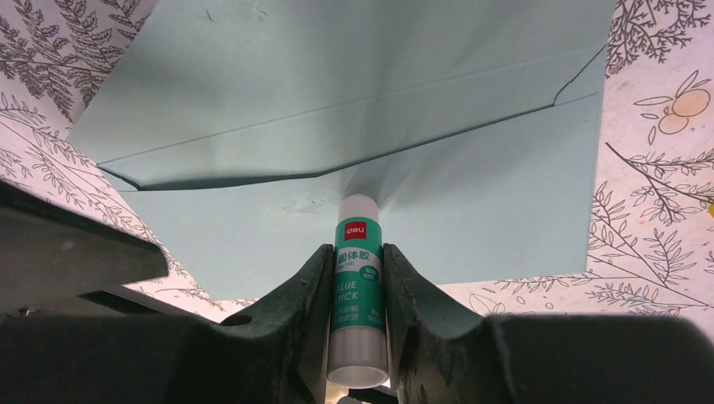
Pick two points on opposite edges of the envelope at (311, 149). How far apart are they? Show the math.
Actual size ≈ 22.9 cm
Endpoints: (80, 149), (596, 149)
Size in the image = 596 - 80 = 516 px
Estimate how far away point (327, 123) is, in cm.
14.5
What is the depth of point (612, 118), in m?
0.125
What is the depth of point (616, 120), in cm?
12.5
